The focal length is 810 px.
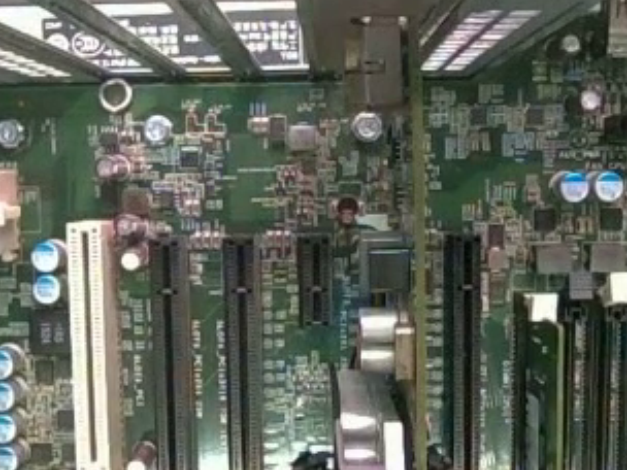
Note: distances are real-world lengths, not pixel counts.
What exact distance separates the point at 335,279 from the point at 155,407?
6.3 cm

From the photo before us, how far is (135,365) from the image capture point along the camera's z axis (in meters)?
0.23

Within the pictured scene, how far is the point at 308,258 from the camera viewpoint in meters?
0.22

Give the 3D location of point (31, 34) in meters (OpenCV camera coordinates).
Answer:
(-0.054, -0.039, 0.158)

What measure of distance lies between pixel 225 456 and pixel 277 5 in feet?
0.47

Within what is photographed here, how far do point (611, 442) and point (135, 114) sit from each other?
16.4 centimetres

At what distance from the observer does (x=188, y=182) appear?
0.23m

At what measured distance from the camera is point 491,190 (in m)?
0.23

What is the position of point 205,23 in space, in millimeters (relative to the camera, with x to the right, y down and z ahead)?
(-20, -39, 149)

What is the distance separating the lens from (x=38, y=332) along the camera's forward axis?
228 mm

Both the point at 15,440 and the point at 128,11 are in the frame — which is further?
the point at 15,440

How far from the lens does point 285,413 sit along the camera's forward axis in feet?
0.76

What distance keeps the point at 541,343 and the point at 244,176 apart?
9.2 cm

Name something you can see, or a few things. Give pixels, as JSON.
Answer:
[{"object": "gpu", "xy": [372, 460]}]

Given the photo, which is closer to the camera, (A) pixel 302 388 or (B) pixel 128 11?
(B) pixel 128 11

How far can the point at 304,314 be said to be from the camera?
0.734ft

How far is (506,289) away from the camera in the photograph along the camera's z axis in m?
0.23
